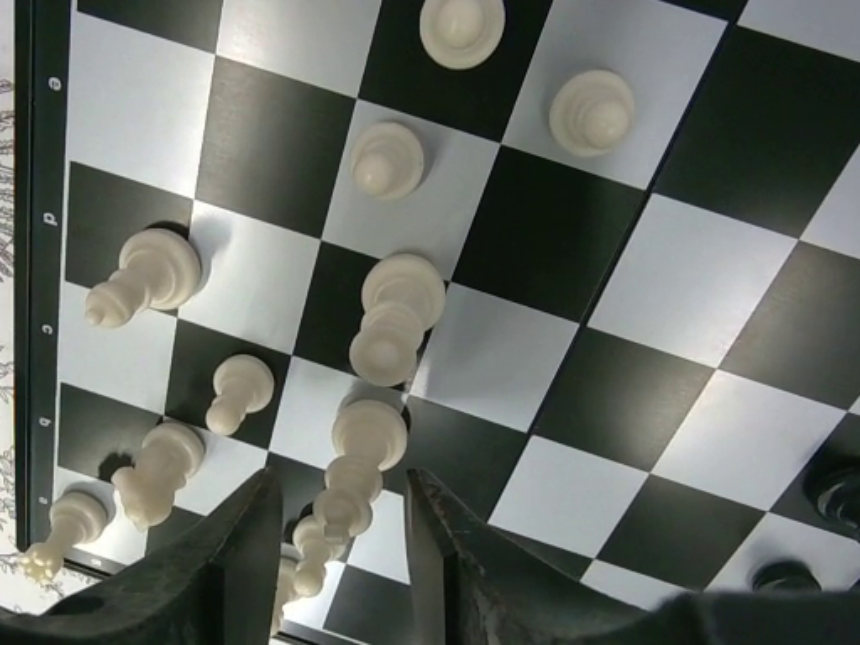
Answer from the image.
With x increasing rightward, is the step dx from the image centre to the chessboard at <644, 361> positive?
Yes.

If this photo were printed on thin paper, held up to a light and viewed from the back, on which side would the chessboard at <644, 361> be: left or right?
Left.

